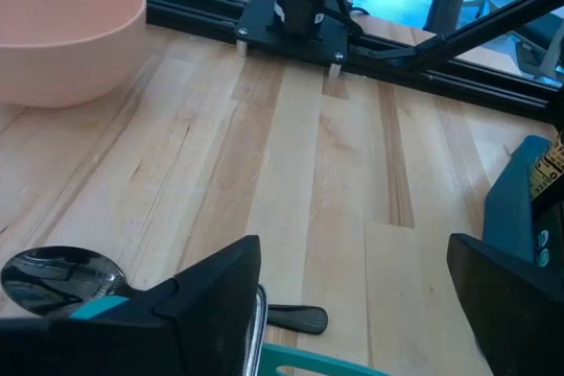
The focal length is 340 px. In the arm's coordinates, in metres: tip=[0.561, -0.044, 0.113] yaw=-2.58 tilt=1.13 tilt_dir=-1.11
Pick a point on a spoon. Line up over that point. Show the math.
Spoon: at (53, 277)
Where the gripper would land: (302, 364)
Gap right in the picture ≈ -0.134 m
Gap up in the picture ≈ 0.024 m
Picture right, in the arm's axes = (cos(yaw), sin(yaw)) = (cos(-2.58), sin(-2.58)) = (-0.846, -0.533)
Picture up, in the arm's axes = (-sin(yaw), cos(yaw)) = (0.533, -0.846)
Move = gap right * picture right + gap up * picture up = -0.134 * (-0.846, -0.533) + 0.024 * (0.533, -0.846) = (0.126, 0.051) m
Goal = tip + move = (0.561, -0.044) + (0.126, 0.051) = (0.687, 0.007) m
Distance to move = sqrt(0.126^2 + 0.051^2) = 0.136 m
Lined up already (within 0.02 m)? 0.136 >= 0.02, so no
